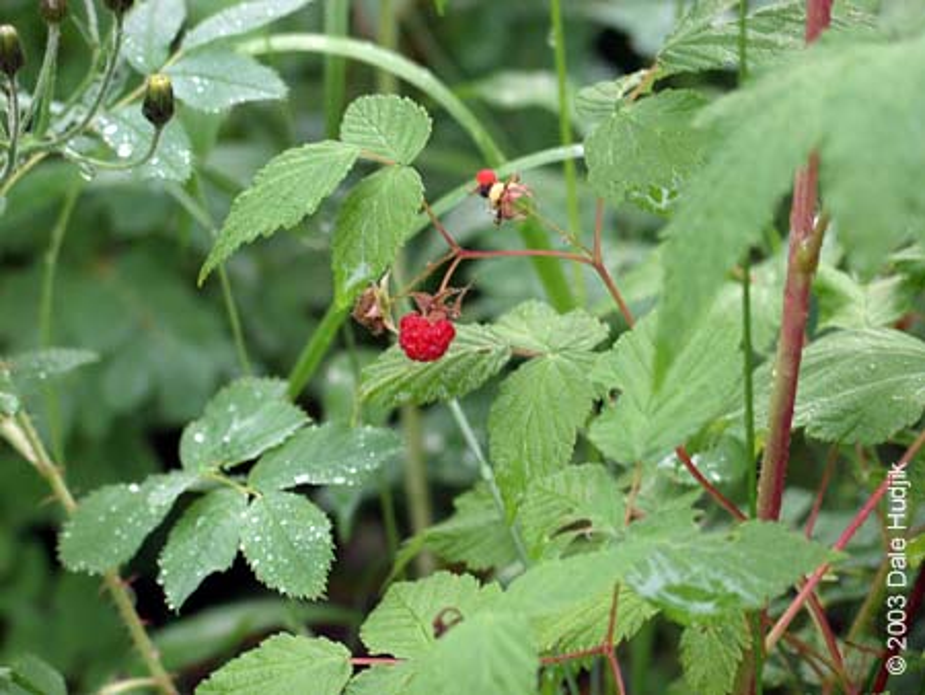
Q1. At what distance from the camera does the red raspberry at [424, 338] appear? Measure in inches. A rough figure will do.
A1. roughly 23 in

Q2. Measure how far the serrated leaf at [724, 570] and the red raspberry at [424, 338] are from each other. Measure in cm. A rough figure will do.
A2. roughly 12 cm

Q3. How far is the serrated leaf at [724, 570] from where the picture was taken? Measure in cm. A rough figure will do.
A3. roughly 51 cm

